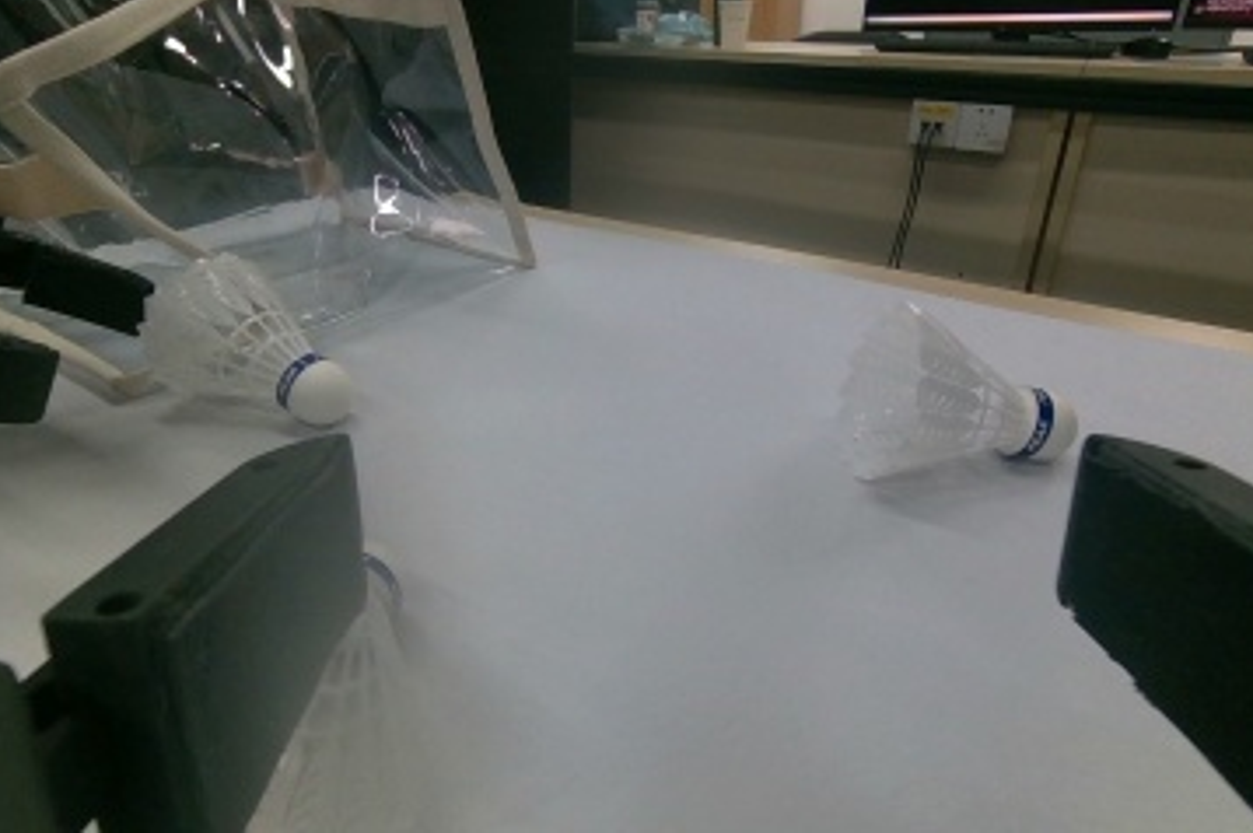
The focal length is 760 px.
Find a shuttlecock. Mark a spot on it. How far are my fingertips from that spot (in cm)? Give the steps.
Where the fingertips would meet: pixel (703, 470), depth: about 11.2 cm
Shuttlecock: pixel (229, 348), depth: about 29.1 cm
Ahead = object depth - fingertip depth = 29.1 - 11.2 = 17.9 cm
Right of the fingertips: about -16.8 cm
Down from the fingertips: about -3.4 cm
Total distance = sqrt(ahead^2 + right^2 + down^2) = sqrt(17.9^2 + (-16.8)^2 + (-3.4)^2) = 24.8 cm
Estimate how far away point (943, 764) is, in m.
0.169
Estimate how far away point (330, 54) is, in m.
0.375
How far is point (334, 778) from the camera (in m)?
0.165
